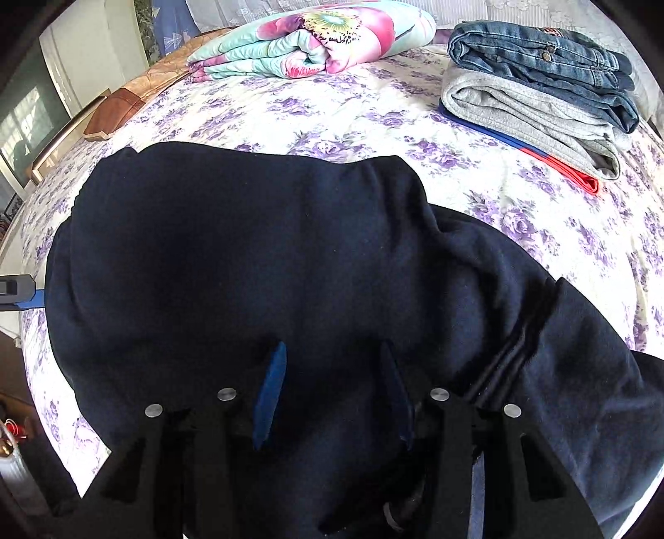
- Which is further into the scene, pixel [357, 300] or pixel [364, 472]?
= pixel [357, 300]
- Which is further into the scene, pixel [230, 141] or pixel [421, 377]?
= pixel [230, 141]
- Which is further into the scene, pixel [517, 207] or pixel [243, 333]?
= pixel [517, 207]
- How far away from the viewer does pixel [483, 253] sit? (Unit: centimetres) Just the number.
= 11.1
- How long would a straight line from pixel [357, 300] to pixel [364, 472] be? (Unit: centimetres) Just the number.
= 7.9
